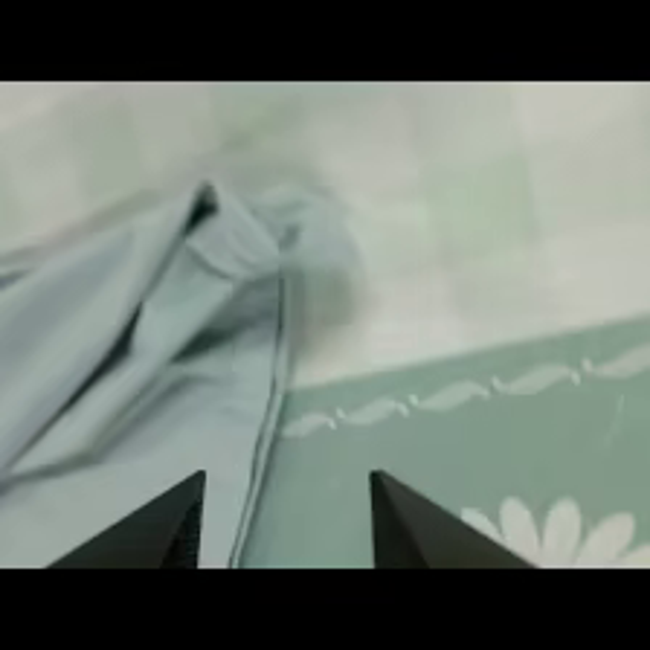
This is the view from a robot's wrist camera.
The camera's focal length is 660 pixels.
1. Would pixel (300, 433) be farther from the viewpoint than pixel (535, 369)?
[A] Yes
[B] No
A
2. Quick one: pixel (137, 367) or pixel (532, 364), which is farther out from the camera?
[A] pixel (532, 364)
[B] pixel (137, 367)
B
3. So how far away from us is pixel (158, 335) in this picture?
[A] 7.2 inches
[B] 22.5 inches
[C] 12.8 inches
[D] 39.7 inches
C
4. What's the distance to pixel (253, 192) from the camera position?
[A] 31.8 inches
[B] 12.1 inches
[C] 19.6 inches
B
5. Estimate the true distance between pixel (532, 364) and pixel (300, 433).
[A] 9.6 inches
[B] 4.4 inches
B
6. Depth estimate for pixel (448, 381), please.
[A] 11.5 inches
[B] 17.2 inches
A
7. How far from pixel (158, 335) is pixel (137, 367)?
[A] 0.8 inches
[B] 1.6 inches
A
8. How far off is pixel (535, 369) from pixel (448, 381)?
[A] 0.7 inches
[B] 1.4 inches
B
